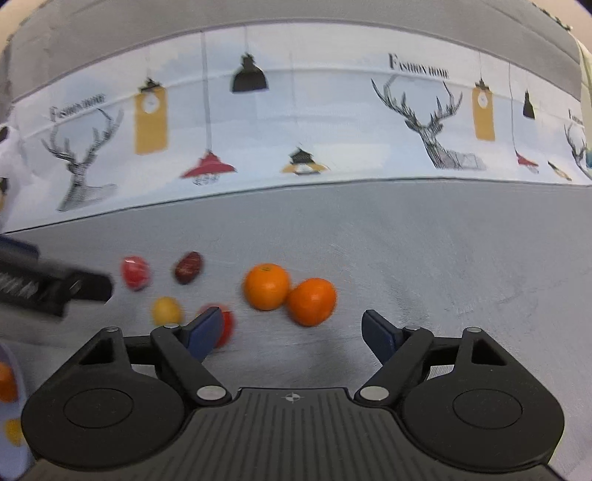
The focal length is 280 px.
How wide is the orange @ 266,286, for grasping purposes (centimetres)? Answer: 3.6
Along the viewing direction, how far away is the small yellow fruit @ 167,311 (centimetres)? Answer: 19.6
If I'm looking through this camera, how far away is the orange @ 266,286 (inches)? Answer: 8.1
